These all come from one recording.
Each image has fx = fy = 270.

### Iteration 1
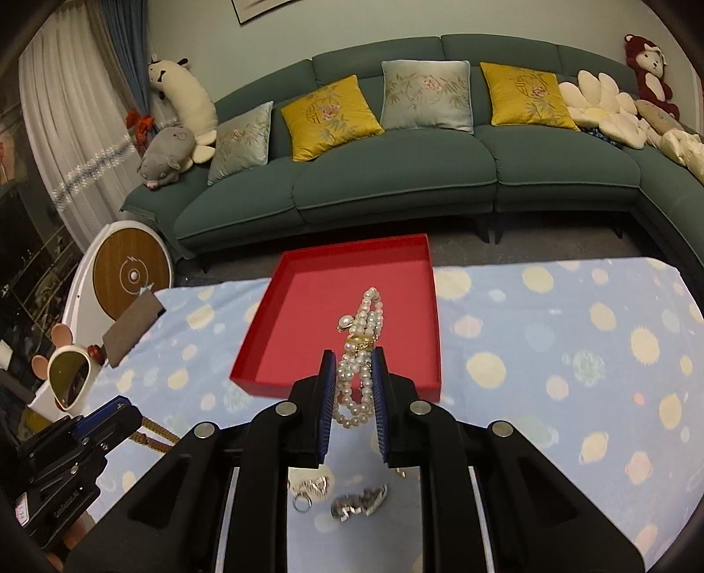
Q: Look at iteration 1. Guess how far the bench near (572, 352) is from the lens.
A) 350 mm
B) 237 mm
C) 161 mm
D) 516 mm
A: B

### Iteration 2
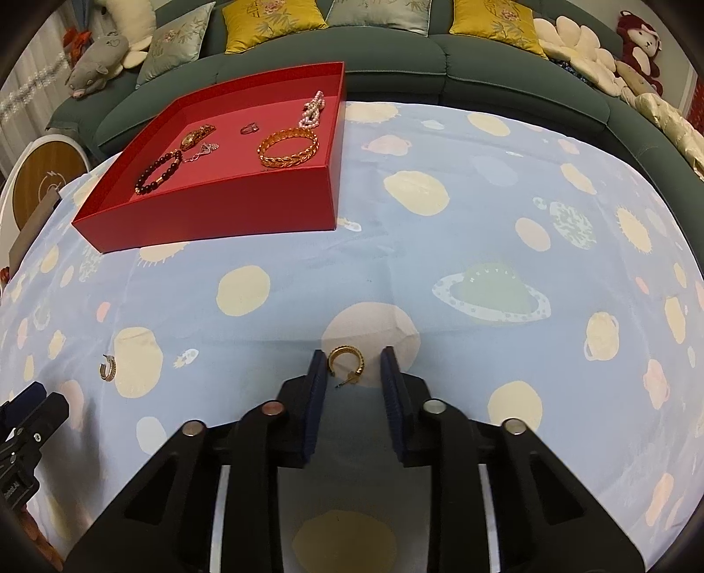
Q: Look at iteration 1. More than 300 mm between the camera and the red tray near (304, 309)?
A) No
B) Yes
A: B
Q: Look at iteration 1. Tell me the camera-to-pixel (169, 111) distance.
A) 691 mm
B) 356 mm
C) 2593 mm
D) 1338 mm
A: D
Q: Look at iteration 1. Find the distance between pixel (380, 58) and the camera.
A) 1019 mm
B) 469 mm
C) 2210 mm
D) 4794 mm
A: A
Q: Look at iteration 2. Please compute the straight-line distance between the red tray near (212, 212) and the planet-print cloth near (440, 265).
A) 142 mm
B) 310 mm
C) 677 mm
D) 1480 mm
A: A
